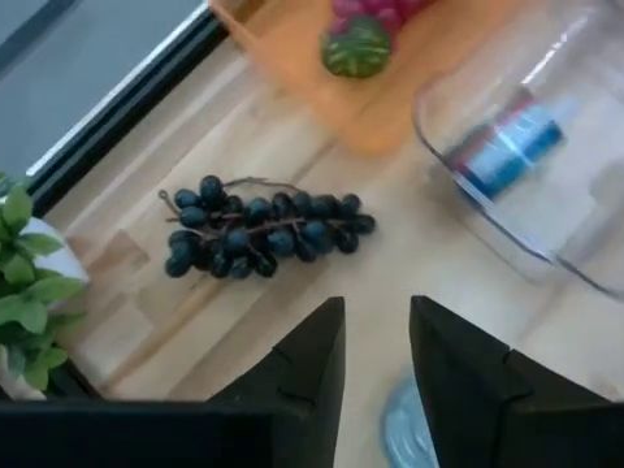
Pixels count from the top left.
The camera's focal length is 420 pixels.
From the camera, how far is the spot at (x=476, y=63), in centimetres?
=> 33.9 centimetres
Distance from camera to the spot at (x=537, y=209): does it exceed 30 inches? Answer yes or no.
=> No
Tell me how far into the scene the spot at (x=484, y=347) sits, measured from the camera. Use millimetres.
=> 74 millimetres
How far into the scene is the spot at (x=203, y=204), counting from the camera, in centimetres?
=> 31.9 centimetres
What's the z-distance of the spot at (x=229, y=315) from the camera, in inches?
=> 13.3 inches
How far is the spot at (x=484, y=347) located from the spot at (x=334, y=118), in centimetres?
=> 29.9 centimetres
